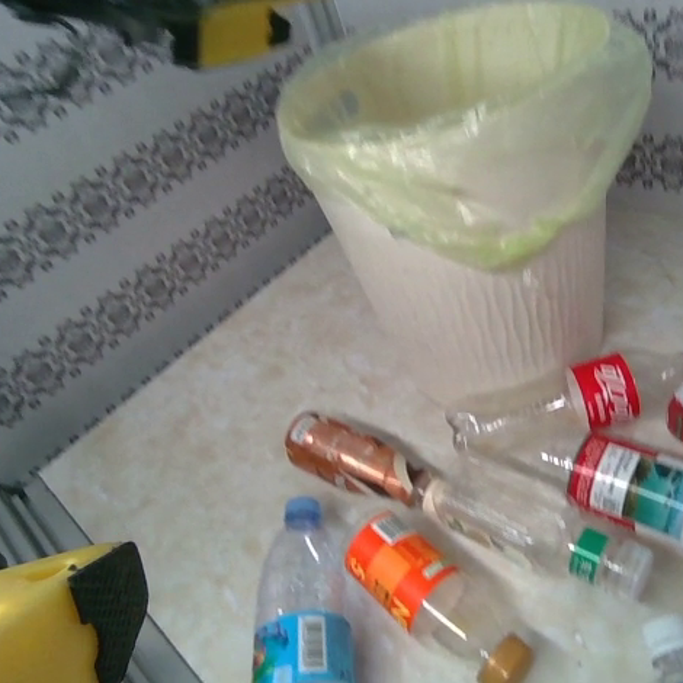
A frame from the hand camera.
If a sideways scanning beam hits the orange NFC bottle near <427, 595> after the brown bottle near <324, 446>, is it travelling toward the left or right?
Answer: right
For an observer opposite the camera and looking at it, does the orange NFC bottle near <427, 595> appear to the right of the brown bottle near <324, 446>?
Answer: no
